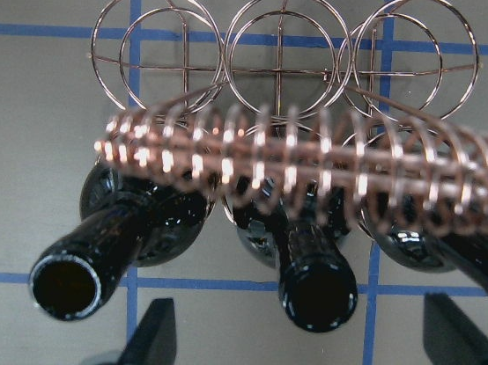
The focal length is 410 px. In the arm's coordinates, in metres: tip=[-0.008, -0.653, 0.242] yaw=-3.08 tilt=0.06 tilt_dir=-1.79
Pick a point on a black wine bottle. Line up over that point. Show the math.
Black wine bottle: at (139, 223)
Going straight down, the gripper lands at: (296, 304)
Offset right in the image ≈ -0.066 m
Offset up in the image ≈ 0.029 m
Image right, in the arm's axes = (cos(yaw), sin(yaw)) = (cos(-3.08), sin(-3.08)) = (-0.998, -0.062)
Image up, in the arm's axes = (-sin(yaw), cos(yaw)) = (0.062, -0.998)
Move = offset right · image right + offset up · image up = -0.066 · (-0.998, -0.062) + 0.029 · (0.062, -0.998) = (0.068, -0.025) m
Goal = tip + move = (-0.008, -0.653) + (0.068, -0.025) = (0.060, -0.678) m
Length of the move = √(0.068² + (-0.025)²) = 0.072 m
Lined up before the move (within 0.02 m)? 0.072 ≥ 0.02, so no
